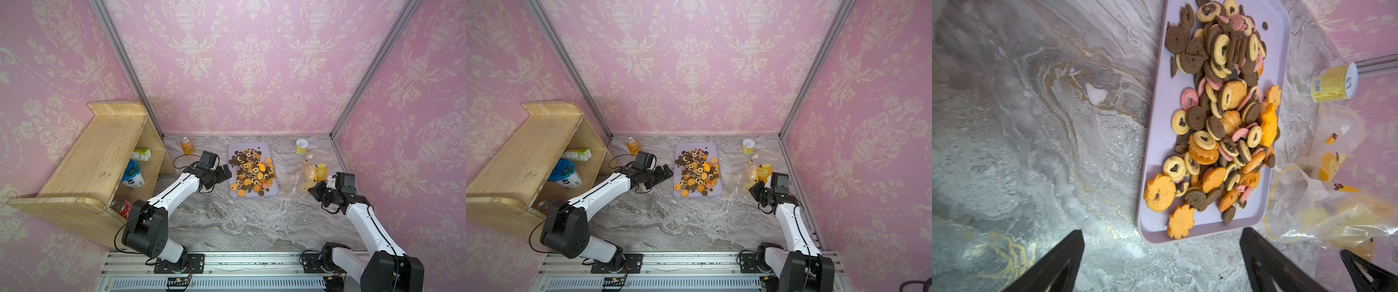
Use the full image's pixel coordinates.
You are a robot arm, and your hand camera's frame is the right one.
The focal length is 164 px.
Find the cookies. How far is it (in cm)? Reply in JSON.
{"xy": [1216, 114], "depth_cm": 22.9}
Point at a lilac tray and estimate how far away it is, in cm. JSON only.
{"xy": [1159, 141], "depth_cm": 20.7}
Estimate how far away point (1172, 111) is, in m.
0.213
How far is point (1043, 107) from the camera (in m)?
0.149
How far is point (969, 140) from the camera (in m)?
0.127
